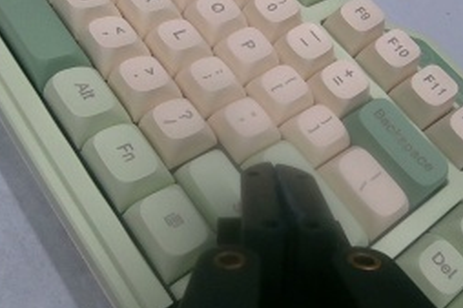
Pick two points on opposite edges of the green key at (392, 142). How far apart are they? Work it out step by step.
Real span ~ 3.4 cm
Endpoints: (361, 109), (435, 189)
Apparent span = sqrt((435 - 361)**2 + (189 - 109)**2) = 109 px
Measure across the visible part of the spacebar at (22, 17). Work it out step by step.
Real span ~ 1.7 cm
Endpoints: (1, 32), (47, 2)
Apparent span = sqrt((47 - 1)**2 + (32 - 2)**2) = 55 px
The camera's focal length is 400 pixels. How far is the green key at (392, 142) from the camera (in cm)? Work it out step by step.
Depth = focal length * real span / apparent span = 400 * 3.4 / 109 = 12.5 cm
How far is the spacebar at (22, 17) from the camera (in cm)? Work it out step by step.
Depth = focal length * real span / apparent span = 400 * 1.7 / 55 = 12.4 cm
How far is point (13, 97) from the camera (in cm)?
11.7
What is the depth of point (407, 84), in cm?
13.8
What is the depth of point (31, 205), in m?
0.124
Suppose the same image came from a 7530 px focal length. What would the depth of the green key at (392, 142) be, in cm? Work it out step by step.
Depth = focal length * real span / apparent span = 7530 * 3.4 / 109 = 234.9 cm
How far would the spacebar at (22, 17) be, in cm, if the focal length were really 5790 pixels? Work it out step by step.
Depth = focal length * real span / apparent span = 5790 * 1.7 / 55 = 179.0 cm
